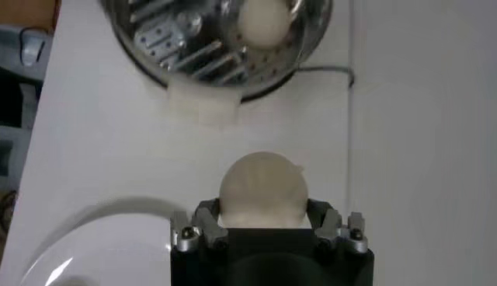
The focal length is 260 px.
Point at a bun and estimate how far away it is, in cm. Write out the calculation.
Location: (262, 190)
Edge pixels: (220, 189), (307, 189)
Apparent size = 307 - 220 = 87 px
Real size ≈ 8.0 cm
Distance = focal length * real size / apparent size = 260 * 8.0 / 87 = 23.9 cm
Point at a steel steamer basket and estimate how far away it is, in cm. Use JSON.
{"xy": [220, 35], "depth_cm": 36.8}
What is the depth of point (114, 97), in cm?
46.2
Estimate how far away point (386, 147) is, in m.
0.500
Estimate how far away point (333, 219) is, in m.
0.175
